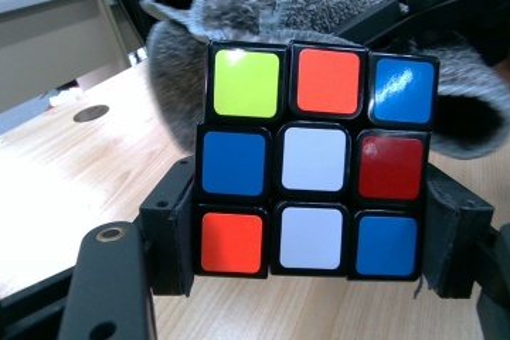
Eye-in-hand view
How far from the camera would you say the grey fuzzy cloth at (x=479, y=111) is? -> 13.1 cm
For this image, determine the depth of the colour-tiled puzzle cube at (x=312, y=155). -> 7.9 cm
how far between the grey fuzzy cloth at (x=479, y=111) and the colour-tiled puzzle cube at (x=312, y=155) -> 9.7 cm
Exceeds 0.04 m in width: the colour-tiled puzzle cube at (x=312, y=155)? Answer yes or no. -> Yes
